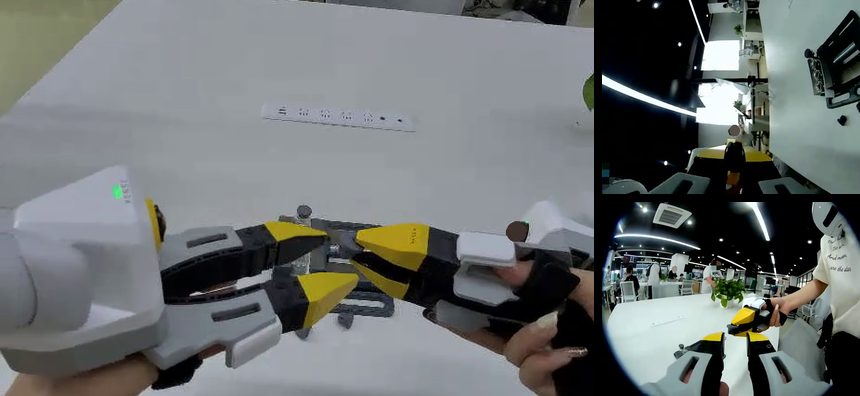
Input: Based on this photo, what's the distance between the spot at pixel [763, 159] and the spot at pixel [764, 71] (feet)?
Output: about 13.3 ft
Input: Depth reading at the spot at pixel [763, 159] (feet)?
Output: about 0.3 ft
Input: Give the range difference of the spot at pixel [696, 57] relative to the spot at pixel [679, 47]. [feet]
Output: about 3.4 ft
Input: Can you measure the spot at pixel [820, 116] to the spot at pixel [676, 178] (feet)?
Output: about 1.0 ft
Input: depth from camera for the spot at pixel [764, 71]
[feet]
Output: about 12.7 ft
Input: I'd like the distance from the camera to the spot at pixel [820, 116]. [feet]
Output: about 0.7 ft
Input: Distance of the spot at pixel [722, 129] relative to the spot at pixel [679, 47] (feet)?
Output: about 10.7 ft
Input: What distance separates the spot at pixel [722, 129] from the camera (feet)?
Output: about 14.7 ft
